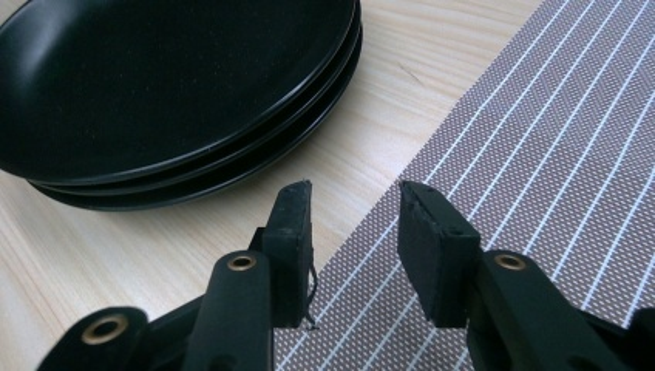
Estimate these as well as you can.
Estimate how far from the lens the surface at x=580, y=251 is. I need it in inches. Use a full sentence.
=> The surface at x=580, y=251 lies at roughly 5.4 inches from the camera.
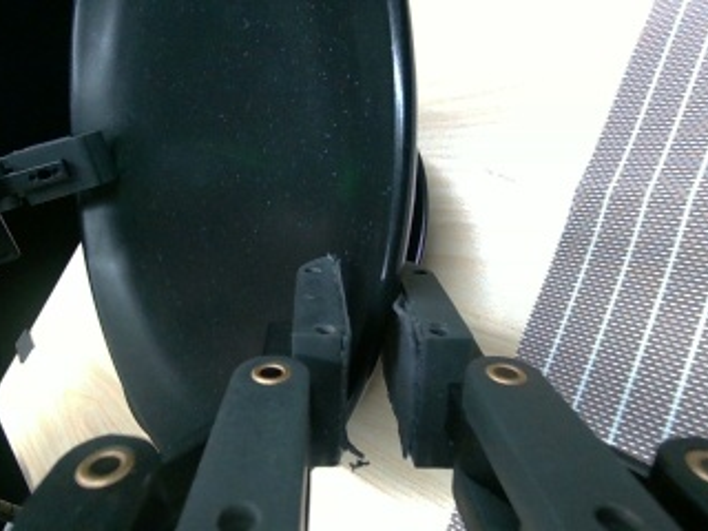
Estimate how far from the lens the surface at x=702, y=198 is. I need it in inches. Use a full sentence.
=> The surface at x=702, y=198 lies at roughly 6.8 inches from the camera.
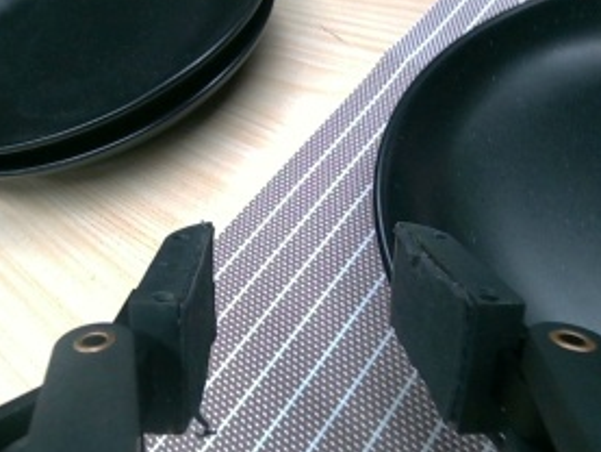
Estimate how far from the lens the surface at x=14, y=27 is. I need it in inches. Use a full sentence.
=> The surface at x=14, y=27 lies at roughly 11.3 inches from the camera.
